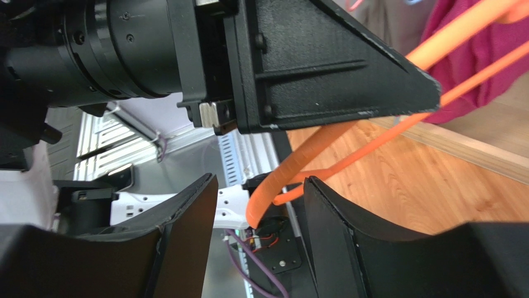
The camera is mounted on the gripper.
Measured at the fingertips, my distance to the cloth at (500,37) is 290mm.
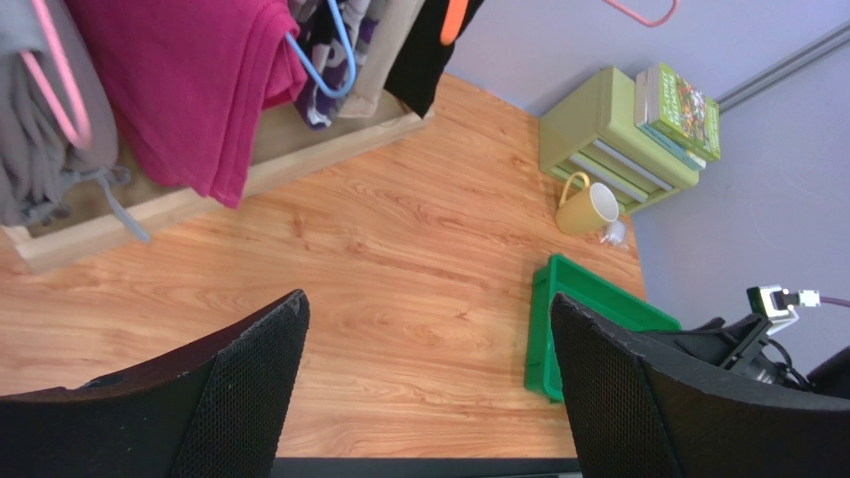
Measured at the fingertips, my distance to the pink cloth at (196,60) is 276mm.
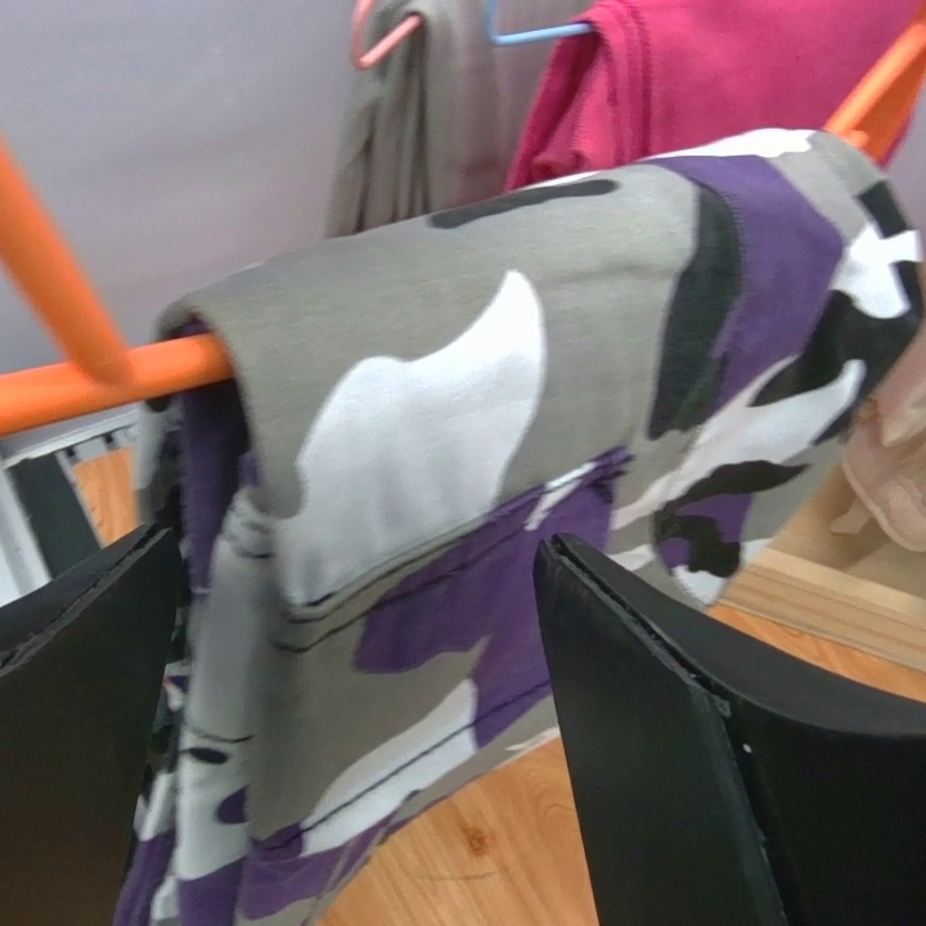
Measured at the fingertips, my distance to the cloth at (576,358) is 54mm.
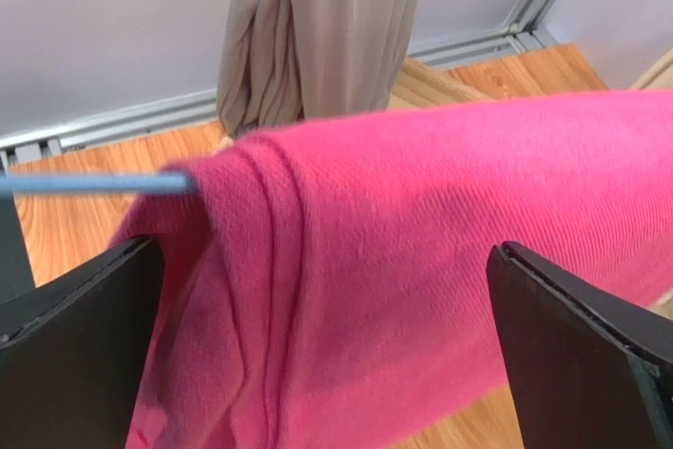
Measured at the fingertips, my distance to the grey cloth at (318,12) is 234mm.
